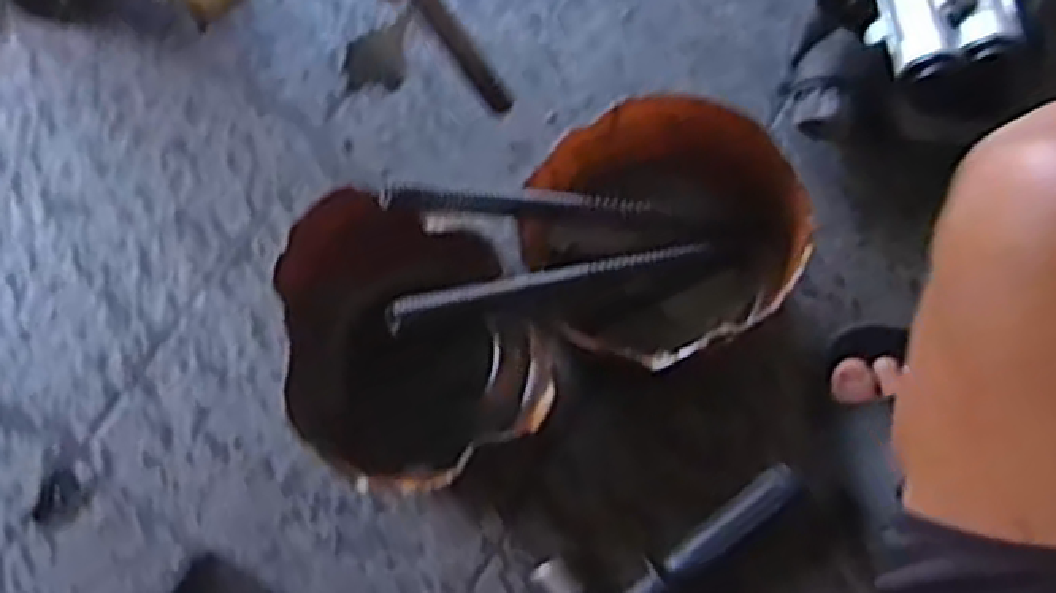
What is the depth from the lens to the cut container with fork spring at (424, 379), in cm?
72.4
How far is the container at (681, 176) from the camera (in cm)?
74.0
